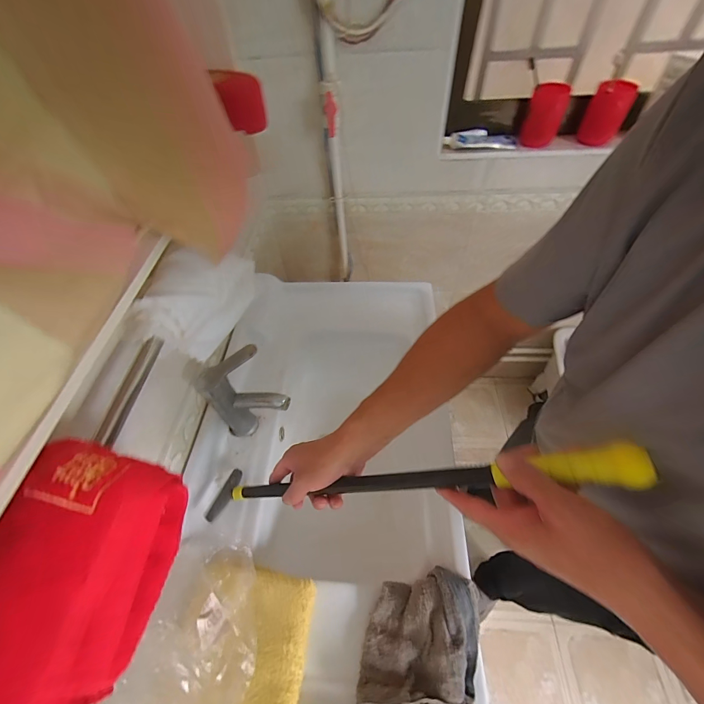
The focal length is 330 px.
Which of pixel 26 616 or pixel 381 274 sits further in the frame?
pixel 381 274

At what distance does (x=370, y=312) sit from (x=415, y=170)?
41.0cm

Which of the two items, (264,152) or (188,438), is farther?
(264,152)

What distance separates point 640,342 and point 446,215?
2.741 feet

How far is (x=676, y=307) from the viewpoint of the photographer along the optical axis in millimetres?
211

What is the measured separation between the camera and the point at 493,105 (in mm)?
837

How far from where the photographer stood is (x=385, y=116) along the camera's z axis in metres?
0.766

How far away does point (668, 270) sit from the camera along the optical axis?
0.699ft

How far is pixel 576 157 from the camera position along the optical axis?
84.4cm

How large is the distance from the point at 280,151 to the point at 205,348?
57.1 centimetres

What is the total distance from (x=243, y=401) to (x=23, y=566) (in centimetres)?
35.8

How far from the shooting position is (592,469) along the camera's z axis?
0.262 meters

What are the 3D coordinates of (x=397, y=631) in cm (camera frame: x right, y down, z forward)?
(6.1, 37.4, 44.3)

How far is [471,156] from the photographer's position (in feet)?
2.787

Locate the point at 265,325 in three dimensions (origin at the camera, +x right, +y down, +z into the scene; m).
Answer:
(-0.197, -0.061, 0.752)

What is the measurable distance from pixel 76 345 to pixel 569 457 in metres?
0.380

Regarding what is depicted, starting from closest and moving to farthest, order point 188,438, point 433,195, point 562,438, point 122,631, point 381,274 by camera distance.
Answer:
1. point 122,631
2. point 562,438
3. point 188,438
4. point 433,195
5. point 381,274

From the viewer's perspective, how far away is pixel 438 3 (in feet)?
2.026

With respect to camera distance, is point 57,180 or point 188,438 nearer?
point 57,180

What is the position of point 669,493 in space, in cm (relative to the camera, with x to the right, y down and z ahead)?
(24.0, 10.7, 24.9)

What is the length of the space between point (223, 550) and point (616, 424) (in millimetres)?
491

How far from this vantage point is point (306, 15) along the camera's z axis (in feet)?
2.241

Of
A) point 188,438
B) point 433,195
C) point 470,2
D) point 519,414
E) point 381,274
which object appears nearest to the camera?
point 188,438
